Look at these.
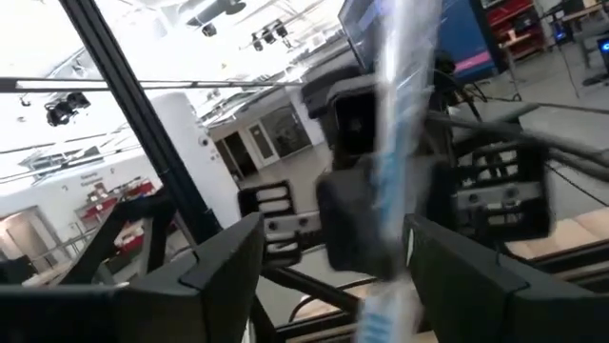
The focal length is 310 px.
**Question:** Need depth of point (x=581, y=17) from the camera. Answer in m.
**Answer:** 3.95 meters.

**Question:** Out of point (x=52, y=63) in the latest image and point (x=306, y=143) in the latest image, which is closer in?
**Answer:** Point (x=52, y=63) in the latest image.

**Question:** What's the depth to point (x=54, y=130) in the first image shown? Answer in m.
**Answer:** 3.97 meters.

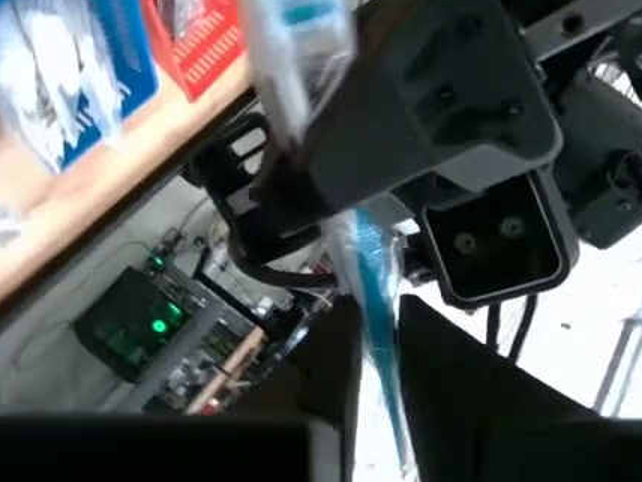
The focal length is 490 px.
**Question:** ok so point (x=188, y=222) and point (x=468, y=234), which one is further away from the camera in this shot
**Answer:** Point (x=188, y=222).

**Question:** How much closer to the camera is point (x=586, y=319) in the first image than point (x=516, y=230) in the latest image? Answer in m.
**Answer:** 0.13 meters.

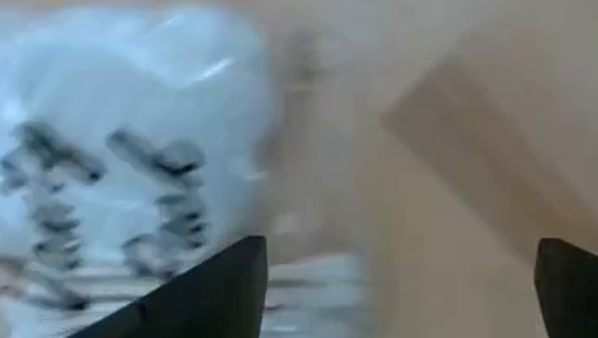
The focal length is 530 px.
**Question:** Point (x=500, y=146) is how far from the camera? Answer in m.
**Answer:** 0.12 meters.

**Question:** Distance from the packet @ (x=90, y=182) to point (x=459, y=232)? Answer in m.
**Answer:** 0.08 meters.

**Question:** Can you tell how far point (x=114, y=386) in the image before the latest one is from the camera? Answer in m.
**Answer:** 3.13 meters.

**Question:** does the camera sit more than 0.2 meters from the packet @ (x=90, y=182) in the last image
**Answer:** No.

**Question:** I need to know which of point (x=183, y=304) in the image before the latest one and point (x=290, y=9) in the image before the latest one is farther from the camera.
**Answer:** Point (x=183, y=304) in the image before the latest one.

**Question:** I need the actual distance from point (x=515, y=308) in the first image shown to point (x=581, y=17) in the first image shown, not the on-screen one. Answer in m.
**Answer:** 5.62 meters.

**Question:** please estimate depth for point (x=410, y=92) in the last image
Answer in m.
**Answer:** 0.13 meters.

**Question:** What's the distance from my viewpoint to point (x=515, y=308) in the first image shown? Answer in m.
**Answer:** 0.06 meters.

